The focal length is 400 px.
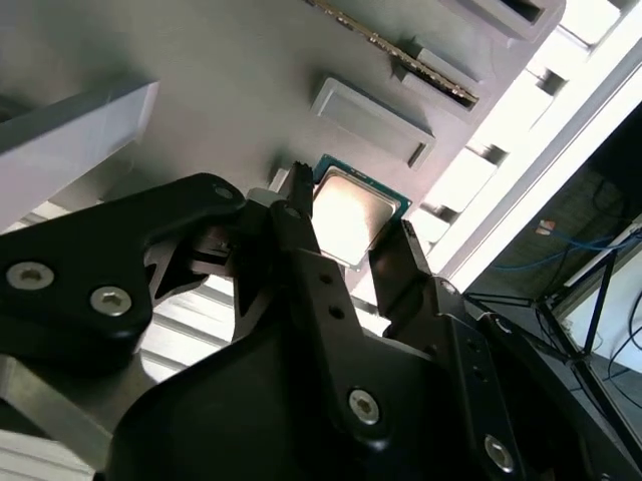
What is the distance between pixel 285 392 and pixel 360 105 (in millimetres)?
138

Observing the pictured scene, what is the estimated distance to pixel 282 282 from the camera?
0.090m

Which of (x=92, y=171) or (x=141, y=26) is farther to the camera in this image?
(x=92, y=171)

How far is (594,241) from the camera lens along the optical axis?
1167 mm

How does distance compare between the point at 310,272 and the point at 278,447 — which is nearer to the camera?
the point at 278,447

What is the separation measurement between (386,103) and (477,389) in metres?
0.139

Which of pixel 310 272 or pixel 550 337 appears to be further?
pixel 550 337

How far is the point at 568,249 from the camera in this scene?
121.6cm

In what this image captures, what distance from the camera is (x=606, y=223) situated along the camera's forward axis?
114.4 centimetres

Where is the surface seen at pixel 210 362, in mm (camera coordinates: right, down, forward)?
(-19, 21, 68)

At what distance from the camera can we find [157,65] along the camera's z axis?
0.587ft

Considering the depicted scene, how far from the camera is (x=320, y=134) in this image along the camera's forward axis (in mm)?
192

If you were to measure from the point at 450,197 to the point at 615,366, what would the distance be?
1.571 metres

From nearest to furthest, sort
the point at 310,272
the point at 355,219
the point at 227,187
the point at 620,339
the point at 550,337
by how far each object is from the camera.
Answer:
the point at 310,272
the point at 227,187
the point at 355,219
the point at 550,337
the point at 620,339

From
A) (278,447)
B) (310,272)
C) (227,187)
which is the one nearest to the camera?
(278,447)

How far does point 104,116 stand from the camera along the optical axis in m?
0.150

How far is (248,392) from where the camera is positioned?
65 mm

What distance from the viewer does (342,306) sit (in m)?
0.083

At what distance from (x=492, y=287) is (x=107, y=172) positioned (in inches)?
52.08

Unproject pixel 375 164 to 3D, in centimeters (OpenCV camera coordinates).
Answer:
(2.8, -3.7, 19.9)

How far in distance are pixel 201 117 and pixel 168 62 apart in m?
0.027

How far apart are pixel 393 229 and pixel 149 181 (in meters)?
0.134

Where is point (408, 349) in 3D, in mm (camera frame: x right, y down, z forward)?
(20, 26, 91)
